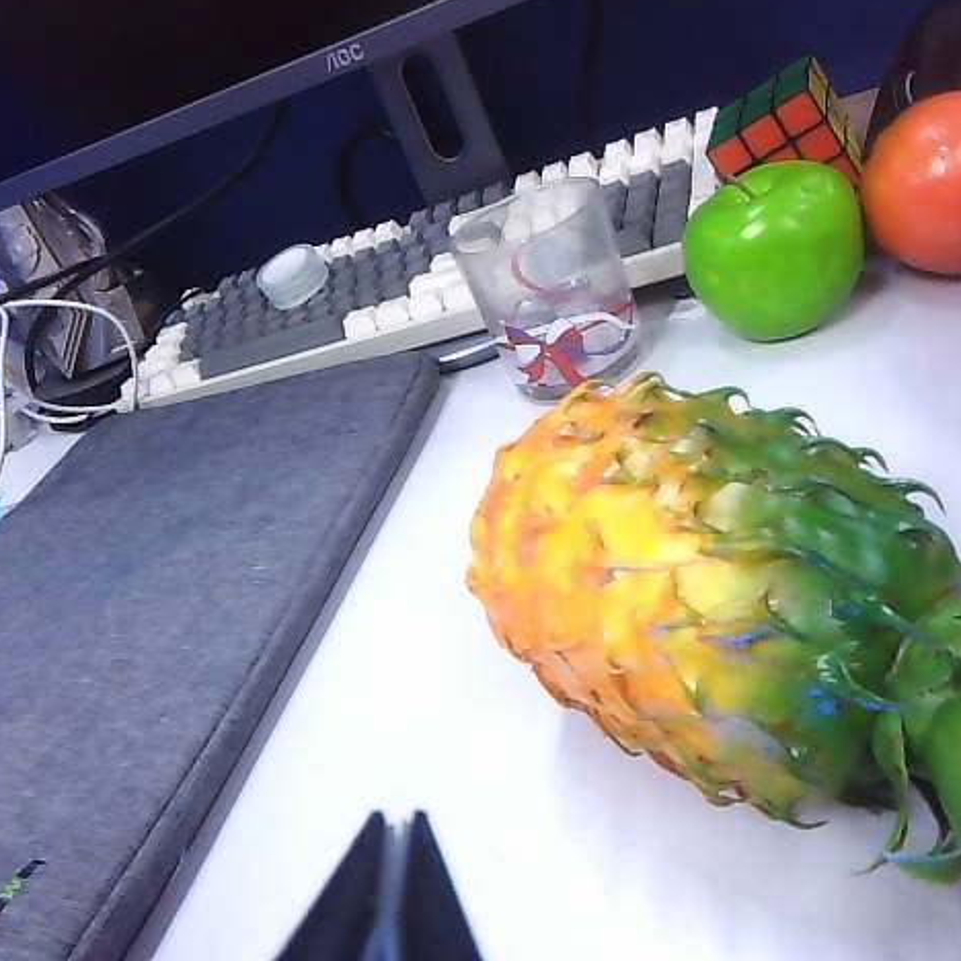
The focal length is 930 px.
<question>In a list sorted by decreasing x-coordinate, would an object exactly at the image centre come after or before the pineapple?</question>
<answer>After.</answer>
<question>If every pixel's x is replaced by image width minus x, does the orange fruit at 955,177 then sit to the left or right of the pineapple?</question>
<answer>Left.</answer>
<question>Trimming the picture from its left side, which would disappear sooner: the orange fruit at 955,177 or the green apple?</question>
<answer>The green apple.</answer>
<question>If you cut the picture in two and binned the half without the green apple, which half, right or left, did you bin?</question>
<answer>Left.</answer>
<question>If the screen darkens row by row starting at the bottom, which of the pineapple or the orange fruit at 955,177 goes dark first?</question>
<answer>The pineapple.</answer>
